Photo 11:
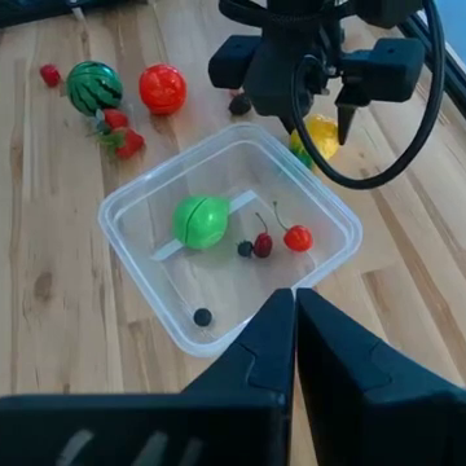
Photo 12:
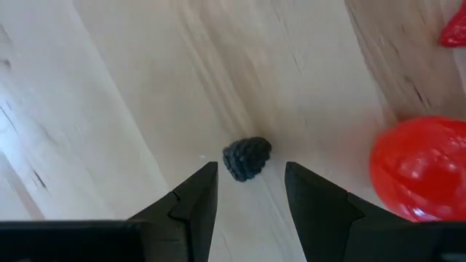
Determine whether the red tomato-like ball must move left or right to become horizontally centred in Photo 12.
left
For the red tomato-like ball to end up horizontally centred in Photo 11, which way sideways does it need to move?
right
